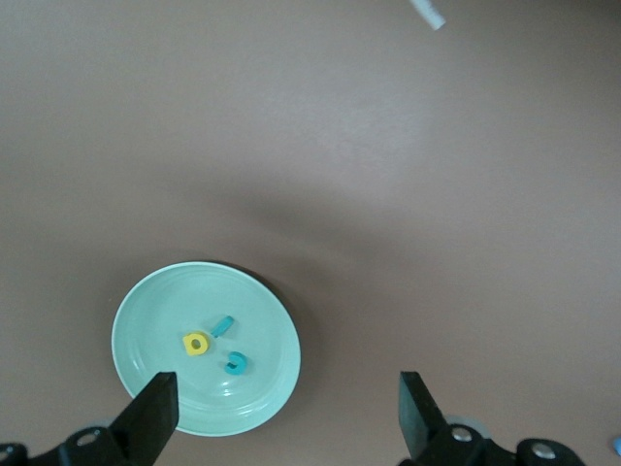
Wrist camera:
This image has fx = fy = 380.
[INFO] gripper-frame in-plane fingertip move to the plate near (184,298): Left by 5.0 inches and down by 0.9 inches.
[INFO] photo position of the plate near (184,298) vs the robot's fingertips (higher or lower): Higher.
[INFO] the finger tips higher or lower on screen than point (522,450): Higher.
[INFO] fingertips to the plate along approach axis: 9.2 inches.
